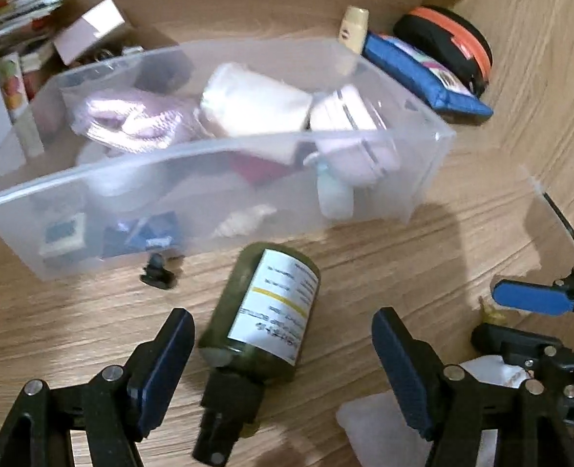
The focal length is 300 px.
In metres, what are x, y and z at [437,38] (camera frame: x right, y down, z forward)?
(0.191, -0.247, 0.287)

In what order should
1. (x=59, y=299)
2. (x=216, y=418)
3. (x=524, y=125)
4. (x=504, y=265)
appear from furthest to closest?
(x=524, y=125) → (x=504, y=265) → (x=59, y=299) → (x=216, y=418)

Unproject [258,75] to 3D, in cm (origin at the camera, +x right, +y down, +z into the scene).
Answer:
(-1.9, -10.5, 18.1)

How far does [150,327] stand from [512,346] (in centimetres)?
18.6

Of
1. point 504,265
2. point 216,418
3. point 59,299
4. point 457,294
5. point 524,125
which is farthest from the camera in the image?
point 524,125

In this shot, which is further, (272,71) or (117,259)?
(272,71)

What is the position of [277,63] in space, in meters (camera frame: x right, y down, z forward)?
(-0.008, -0.150, 0.238)

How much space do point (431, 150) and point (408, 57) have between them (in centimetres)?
23.2

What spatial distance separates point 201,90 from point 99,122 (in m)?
0.12

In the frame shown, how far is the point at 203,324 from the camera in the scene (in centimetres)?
14.2

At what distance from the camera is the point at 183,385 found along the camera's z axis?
0.12 m

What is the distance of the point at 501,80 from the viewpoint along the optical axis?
28.7cm

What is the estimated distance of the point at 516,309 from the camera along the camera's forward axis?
164mm

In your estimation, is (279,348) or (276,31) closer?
(279,348)

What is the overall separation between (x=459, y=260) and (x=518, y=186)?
180 millimetres

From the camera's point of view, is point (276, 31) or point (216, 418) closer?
point (216, 418)

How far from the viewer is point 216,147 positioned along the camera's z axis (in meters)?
0.11

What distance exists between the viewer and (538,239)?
0.22m

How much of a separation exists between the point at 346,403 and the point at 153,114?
0.17 m

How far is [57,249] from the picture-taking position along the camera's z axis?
4.93 inches

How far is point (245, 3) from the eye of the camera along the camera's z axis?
289 mm

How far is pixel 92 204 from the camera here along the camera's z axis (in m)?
0.11

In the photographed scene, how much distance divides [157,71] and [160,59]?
0.01m
